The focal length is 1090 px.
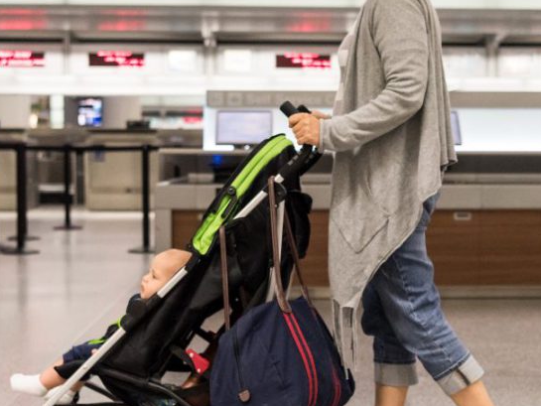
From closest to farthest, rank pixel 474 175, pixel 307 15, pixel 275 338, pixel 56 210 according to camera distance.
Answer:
pixel 275 338, pixel 474 175, pixel 307 15, pixel 56 210

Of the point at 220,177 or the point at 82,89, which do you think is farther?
the point at 82,89

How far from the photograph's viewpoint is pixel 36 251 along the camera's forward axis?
9.57 m

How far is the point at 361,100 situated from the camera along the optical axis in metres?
2.65

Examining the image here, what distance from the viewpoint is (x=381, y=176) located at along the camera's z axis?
2600 mm

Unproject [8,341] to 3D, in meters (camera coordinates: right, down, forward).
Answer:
(-1.22, 0.64, 5.05)

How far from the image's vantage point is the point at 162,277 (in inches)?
110

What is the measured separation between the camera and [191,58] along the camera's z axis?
52.1ft

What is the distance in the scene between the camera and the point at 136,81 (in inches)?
638

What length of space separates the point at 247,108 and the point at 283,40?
30.0 feet

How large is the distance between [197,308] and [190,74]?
44.2 feet

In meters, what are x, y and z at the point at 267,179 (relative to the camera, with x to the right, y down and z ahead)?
(-0.01, -0.06, 2.66)

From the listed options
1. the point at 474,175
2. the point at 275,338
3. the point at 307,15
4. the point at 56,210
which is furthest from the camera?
the point at 56,210

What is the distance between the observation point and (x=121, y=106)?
1741 centimetres

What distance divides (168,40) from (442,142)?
1366 centimetres

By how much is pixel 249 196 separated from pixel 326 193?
12.1 ft

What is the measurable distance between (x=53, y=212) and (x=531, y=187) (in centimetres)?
1011

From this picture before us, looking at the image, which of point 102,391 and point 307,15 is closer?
point 102,391

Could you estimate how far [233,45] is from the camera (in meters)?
15.9

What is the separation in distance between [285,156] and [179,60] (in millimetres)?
13433

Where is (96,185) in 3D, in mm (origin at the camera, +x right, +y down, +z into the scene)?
(-2486, -255, 15624)

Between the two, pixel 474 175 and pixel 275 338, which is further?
pixel 474 175

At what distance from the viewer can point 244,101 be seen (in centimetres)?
711
